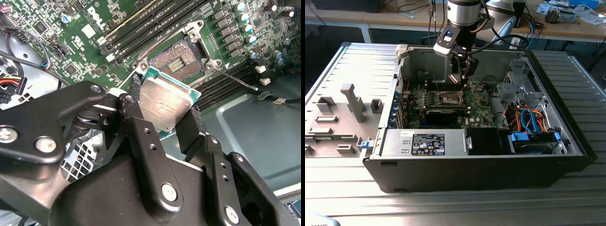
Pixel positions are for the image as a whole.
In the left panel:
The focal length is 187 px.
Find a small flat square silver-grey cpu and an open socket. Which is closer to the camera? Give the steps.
Small flat square silver-grey cpu: pixel (164, 106), depth ~ 14.4 cm
Open socket: pixel (181, 58), depth ~ 23.8 cm
Depths: 14.4 < 23.8
Answer: small flat square silver-grey cpu
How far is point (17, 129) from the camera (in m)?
0.06
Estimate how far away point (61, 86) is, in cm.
27.3
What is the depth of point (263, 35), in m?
0.22
